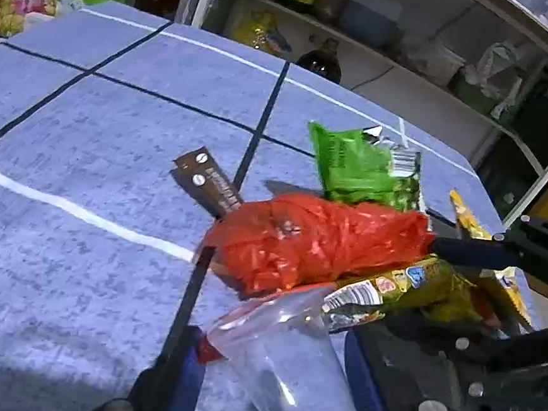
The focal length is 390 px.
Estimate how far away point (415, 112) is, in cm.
129.7
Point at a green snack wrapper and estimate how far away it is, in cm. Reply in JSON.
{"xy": [361, 167], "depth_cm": 22.1}
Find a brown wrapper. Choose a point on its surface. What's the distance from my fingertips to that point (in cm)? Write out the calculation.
Where the fingertips would meet: pixel (272, 334), depth ≈ 13.1 cm
Brown wrapper: pixel (210, 186), depth ≈ 23.3 cm
Ahead = object depth - fingertip depth = 23.3 - 13.1 = 10.2 cm
Right of the fingertips ≈ -3.8 cm
Down from the fingertips ≈ -6.3 cm
Straight-line distance = √(ahead² + right² + down²) = √(10.2² + (-3.8)² + (-6.3)²) = 12.6 cm
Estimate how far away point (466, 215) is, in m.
0.305
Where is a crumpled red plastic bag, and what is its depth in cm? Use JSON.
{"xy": [317, 243], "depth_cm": 18.9}
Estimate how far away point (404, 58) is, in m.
1.032
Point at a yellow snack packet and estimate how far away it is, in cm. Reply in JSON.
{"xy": [405, 294], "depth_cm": 20.4}
